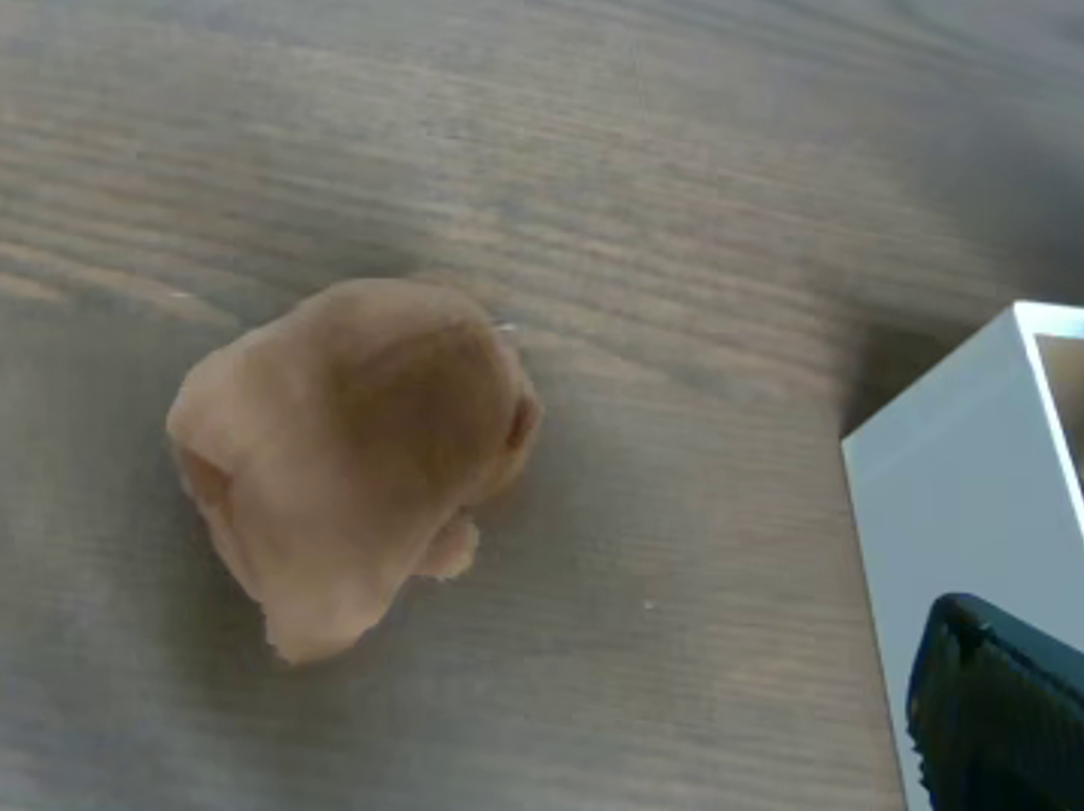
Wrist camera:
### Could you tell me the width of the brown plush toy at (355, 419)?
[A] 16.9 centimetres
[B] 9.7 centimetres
[B]

